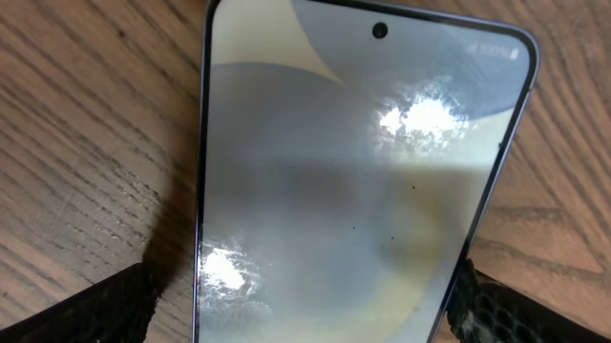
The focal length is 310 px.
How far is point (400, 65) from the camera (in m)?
0.077
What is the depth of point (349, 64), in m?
0.077
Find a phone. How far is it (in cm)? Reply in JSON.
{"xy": [366, 93], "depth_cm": 7.9}
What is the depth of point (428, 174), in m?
0.088
